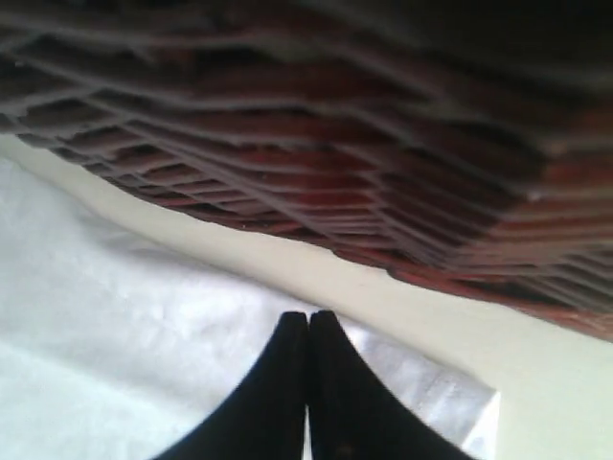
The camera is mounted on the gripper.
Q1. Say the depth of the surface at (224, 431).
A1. 6.6 centimeters.

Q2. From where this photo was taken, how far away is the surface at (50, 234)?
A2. 25.0 centimeters.

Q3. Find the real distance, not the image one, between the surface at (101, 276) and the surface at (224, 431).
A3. 19.4 centimeters.

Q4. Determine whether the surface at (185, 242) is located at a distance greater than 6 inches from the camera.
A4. Yes.

